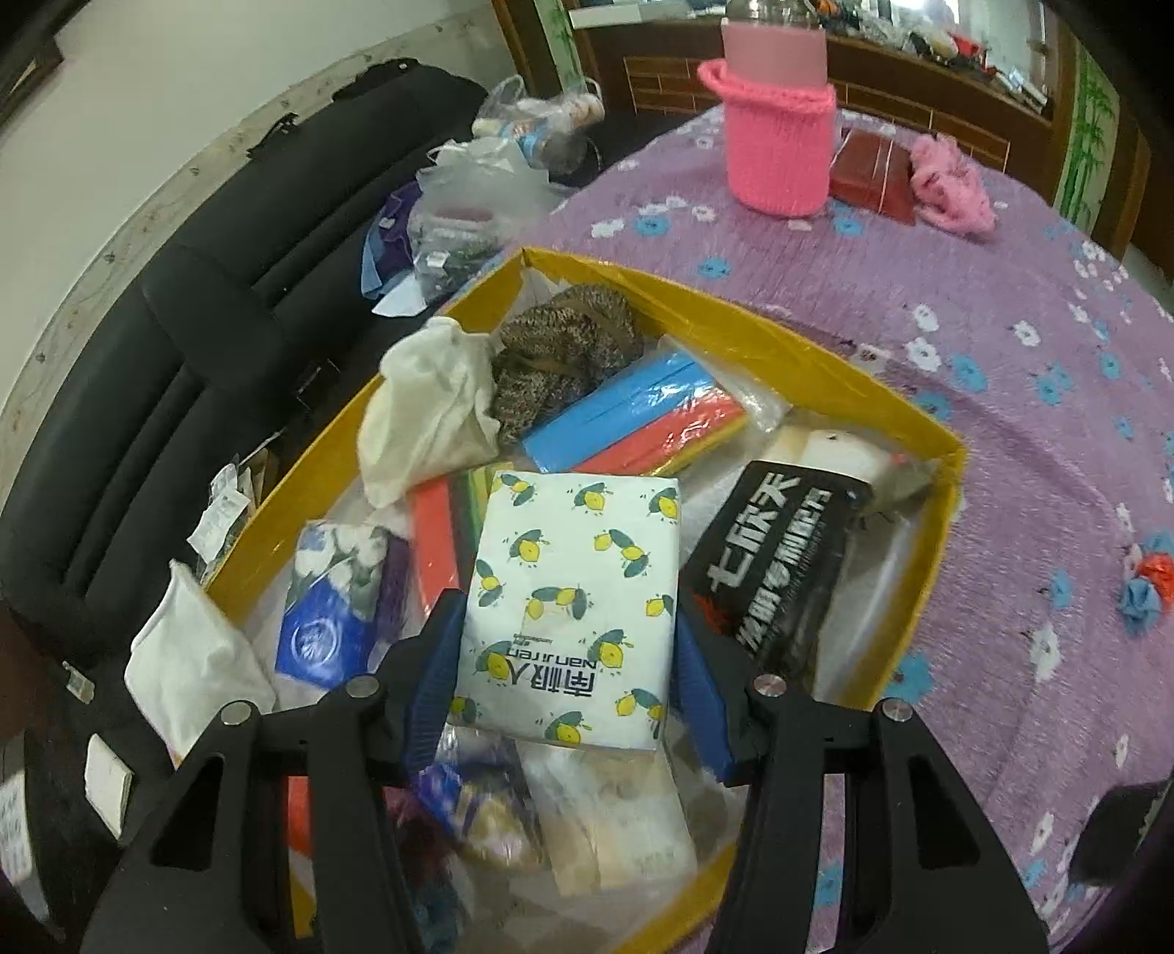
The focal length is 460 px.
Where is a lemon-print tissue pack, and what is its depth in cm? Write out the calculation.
Location: (573, 610)
Edge pixels: (466, 595), (675, 619)
Span in pixels = √((675 − 466)² + (619 − 595)²) = 210 px
Real span ≈ 5.2 cm
Distance = focal length × real span / span in pixels = 460 × 5.2 / 210 = 11.4 cm
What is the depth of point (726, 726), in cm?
6.7
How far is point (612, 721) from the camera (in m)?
0.09
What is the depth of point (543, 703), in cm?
9.6
